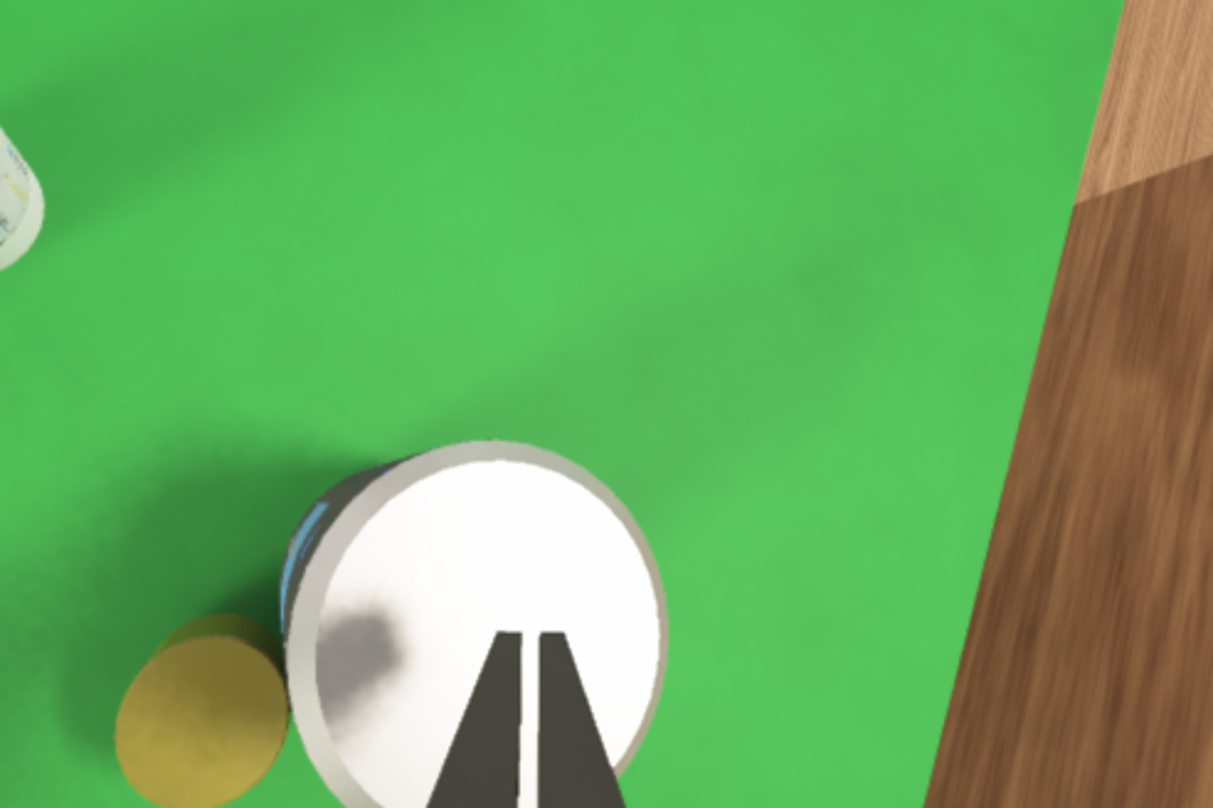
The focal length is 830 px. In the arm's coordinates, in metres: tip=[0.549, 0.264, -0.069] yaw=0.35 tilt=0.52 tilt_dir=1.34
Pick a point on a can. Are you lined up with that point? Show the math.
Can: pixel (440, 604)
Spot straight below the gripper: (475, 630)
Offset right in the picture ≈ -0.006 m
Offset up in the picture ≈ 0.004 m
Picture right, in the arm's axes = (cos(yaw), sin(yaw)) = (cos(0.35), sin(0.35)) = (0.939, 0.343)
Picture up, in the arm's axes = (-sin(yaw), cos(yaw)) = (-0.343, 0.939)
Move = offset right × picture right + offset up × picture up = -0.006 × (0.939, 0.343) + 0.004 × (-0.343, 0.939) = (-0.007, 0.002) m
Target = tip + move = (0.549, 0.264) + (-0.007, 0.002) = (0.542, 0.266) m
Distance to move = √((-0.007)² + 0.002²) = 0.007 m
Lined up (within 0.02 m)? 0.007 < 0.02, so yes
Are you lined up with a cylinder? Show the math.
Cylinder: pixel (205, 713)
Spot straight below the gripper: (475, 630)
Offset right in the picture ≈ -0.044 m
Offset up in the picture ≈ -0.028 m
Picture right, in the arm's axes = (cos(yaw), sin(yaw)) = (cos(0.35), sin(0.35)) = (0.939, 0.343)
Picture up, in the arm's axes = (-sin(yaw), cos(yaw)) = (-0.343, 0.939)
Move = offset right × picture right + offset up × picture up = -0.044 × (0.939, 0.343) + (-0.028) × (-0.343, 0.939) = (-0.032, -0.041) m
Target = tip + move = (0.549, 0.264) + (-0.032, -0.041) = (0.517, 0.223) m
Distance to move = √((-0.032)² + (-0.041)²) = 0.052 m
Lined up (within 0.02 m)? 0.052 ≥ 0.02, so no
